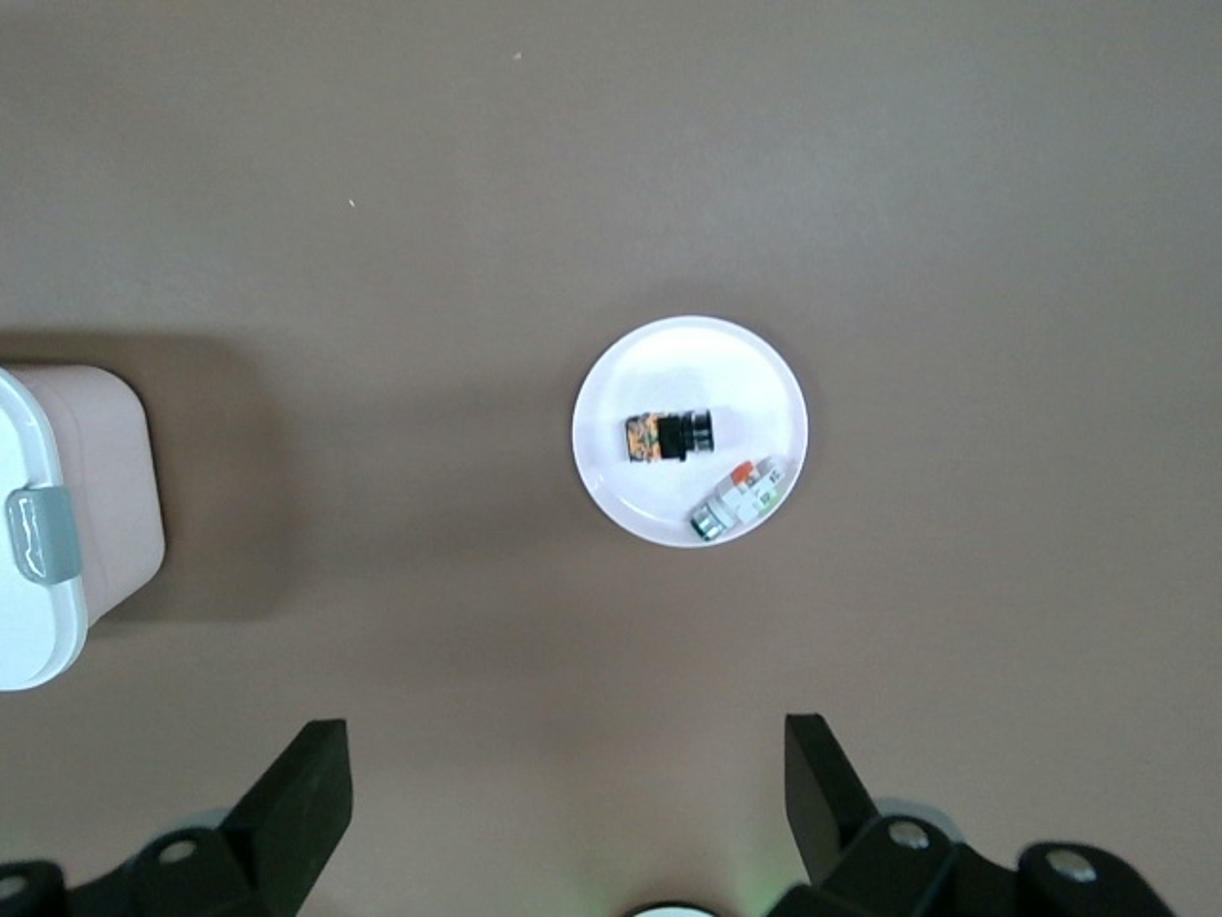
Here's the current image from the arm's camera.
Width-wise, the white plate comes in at 18.7 centimetres.
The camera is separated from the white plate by 58.2 centimetres.
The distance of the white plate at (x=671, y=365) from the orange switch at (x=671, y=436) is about 5.6 centimetres.
